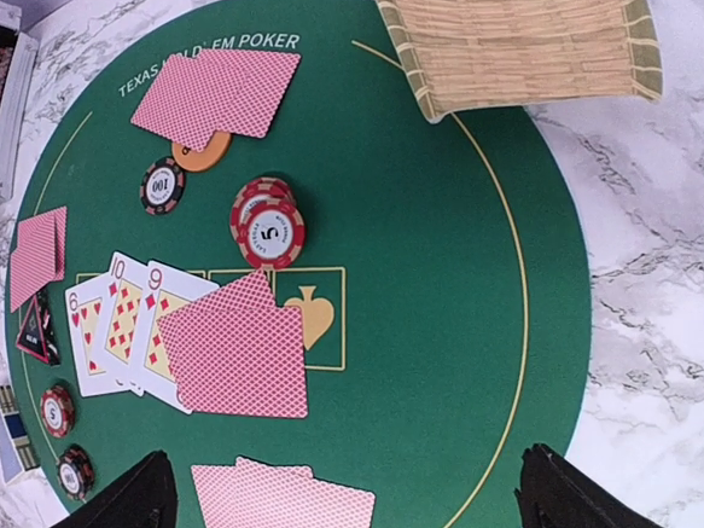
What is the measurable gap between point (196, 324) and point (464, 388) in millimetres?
164

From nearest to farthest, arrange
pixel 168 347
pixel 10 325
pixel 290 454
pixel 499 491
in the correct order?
pixel 499 491, pixel 290 454, pixel 168 347, pixel 10 325

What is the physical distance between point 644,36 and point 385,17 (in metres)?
0.142

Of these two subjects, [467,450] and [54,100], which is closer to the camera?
[467,450]

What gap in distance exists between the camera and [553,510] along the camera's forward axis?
0.248 ft

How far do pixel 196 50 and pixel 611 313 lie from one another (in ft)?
1.072

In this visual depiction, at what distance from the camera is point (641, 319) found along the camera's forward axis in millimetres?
182

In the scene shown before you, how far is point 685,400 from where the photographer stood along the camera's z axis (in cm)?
17.0

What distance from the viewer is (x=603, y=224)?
0.193 metres

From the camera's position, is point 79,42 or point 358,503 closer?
point 358,503

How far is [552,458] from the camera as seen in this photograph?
0.269ft

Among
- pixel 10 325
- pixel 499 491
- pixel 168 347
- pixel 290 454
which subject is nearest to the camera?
pixel 499 491

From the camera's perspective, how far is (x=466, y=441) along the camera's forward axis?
0.653 feet

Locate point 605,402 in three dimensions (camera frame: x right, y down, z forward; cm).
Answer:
(13.4, 7.3, 18.3)

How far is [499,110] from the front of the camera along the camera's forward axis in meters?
0.211

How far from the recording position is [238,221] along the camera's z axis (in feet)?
0.767

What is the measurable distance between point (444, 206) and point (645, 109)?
13.8 cm

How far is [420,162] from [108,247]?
0.759 ft

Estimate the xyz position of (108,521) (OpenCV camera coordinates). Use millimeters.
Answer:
(-47, 50, 60)

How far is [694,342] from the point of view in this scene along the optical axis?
0.172 m

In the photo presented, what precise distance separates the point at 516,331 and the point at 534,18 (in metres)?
0.176

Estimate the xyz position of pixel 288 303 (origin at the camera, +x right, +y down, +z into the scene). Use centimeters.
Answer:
(-3.6, 2.2, 23.2)
